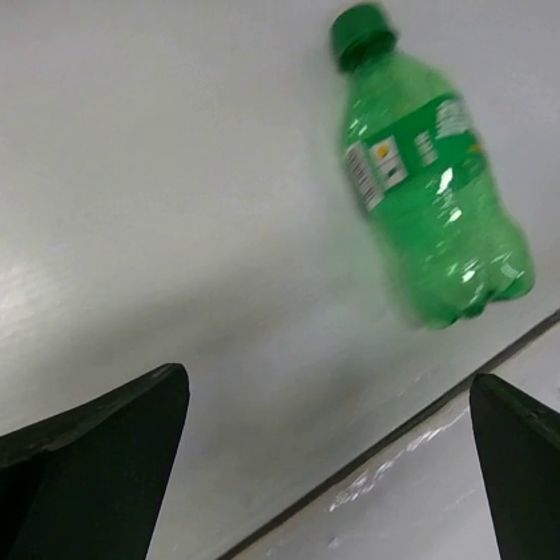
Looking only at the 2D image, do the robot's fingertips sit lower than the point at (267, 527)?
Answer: no
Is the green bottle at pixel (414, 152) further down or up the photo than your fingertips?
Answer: up
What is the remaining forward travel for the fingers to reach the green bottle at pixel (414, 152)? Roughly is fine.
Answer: 5 inches
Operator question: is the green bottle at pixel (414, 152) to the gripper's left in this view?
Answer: no
